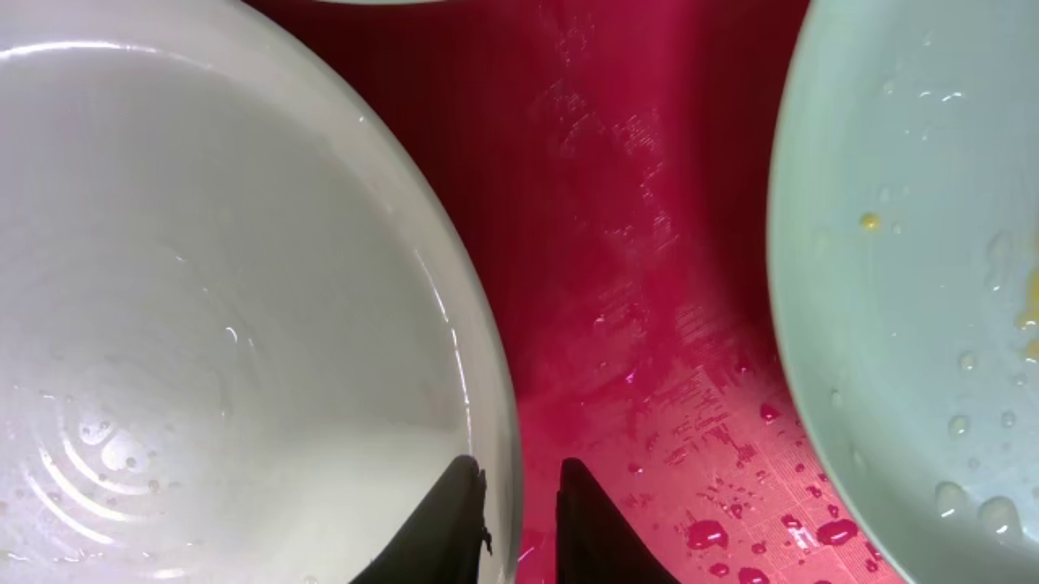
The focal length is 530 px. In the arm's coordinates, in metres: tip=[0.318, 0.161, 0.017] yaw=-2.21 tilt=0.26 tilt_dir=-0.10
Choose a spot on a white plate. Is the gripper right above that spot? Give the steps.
White plate: at (906, 143)
Going straight down, the gripper lands at: (524, 439)
Gap right in the picture: about 0.065 m
Gap up in the picture: about 0.060 m
Picture right, in the arm's axes = (cos(yaw), sin(yaw)) = (cos(-2.21), sin(-2.21)) = (-0.597, -0.803)
Picture up, in the arm's axes = (-sin(yaw), cos(yaw)) = (0.803, -0.597)
Move = gap right * picture right + gap up * picture up = 0.065 * (-0.597, -0.803) + 0.060 * (0.803, -0.597) = (0.009, -0.088) m
Goal = tip + move = (0.318, 0.161) + (0.009, -0.088) = (0.327, 0.073) m
Length of the move = sqrt(0.009^2 + (-0.088)^2) = 0.088 m
Lined up (within 0.02 m)? 0.088 >= 0.02, so no
